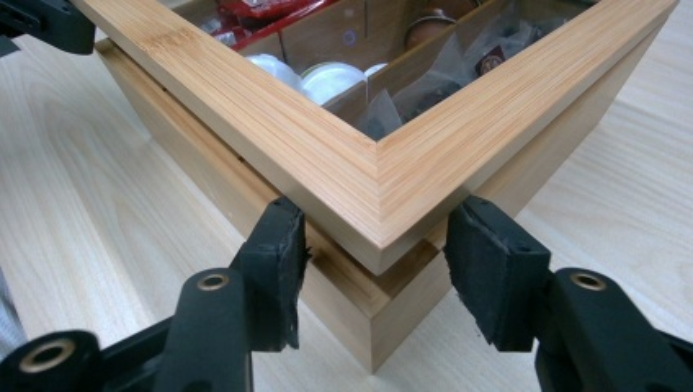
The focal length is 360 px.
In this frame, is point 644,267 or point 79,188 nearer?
point 644,267

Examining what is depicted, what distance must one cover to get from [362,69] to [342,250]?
20.6cm

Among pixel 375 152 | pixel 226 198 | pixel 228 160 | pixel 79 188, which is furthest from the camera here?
pixel 79 188

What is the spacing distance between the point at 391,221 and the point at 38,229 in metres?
0.245

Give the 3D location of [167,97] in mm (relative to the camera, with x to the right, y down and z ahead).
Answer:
(-84, -46, 166)

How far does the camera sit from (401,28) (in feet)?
0.885

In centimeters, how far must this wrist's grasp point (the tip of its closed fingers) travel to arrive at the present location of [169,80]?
8.5

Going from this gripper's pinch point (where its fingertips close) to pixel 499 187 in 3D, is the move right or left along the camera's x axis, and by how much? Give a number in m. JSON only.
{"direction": "right", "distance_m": 0.041}

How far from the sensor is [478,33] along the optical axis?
211 mm

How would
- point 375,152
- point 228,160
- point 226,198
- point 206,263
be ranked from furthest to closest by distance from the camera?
point 206,263
point 226,198
point 228,160
point 375,152

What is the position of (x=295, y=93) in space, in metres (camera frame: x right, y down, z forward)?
(-0.014, -0.029, 0.101)

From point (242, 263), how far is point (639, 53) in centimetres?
23.3

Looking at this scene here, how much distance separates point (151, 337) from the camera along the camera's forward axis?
0.062 meters

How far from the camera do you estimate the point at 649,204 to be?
0.665ft

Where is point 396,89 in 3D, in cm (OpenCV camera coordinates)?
(2.6, -5.5, 18.1)

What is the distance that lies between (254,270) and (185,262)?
149 millimetres

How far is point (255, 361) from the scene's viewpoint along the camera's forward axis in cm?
16.3

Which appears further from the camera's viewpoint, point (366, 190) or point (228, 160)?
point (228, 160)

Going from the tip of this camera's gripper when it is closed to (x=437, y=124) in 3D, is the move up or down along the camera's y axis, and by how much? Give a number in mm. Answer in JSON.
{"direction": "up", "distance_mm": 25}

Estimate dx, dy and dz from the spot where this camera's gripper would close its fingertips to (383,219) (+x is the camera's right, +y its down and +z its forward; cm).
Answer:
(-0.1, -0.2, -3.8)

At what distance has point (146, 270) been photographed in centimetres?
19.6

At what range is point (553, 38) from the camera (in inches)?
5.33

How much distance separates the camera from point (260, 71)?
0.113 meters

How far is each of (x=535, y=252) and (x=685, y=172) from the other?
22.7 centimetres

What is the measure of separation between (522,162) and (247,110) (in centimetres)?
9.4

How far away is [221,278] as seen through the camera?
6.7 centimetres
